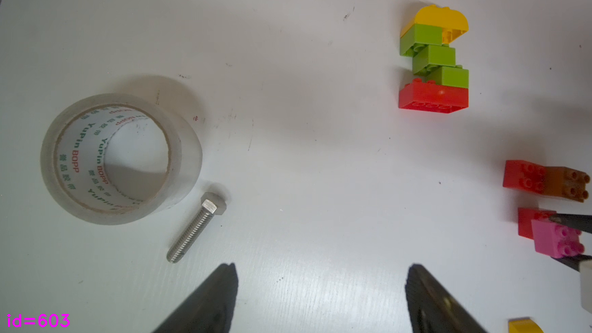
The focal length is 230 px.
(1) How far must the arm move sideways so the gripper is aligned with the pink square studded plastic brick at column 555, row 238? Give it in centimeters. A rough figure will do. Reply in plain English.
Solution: In the left-right direction, the pink square studded plastic brick at column 555, row 238 is displaced from the claw by 24 cm to the right.
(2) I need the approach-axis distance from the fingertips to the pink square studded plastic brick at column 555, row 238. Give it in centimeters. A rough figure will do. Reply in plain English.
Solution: In the pointing direction, the distance still to close between the jaws and the pink square studded plastic brick at column 555, row 238 is 10 cm.
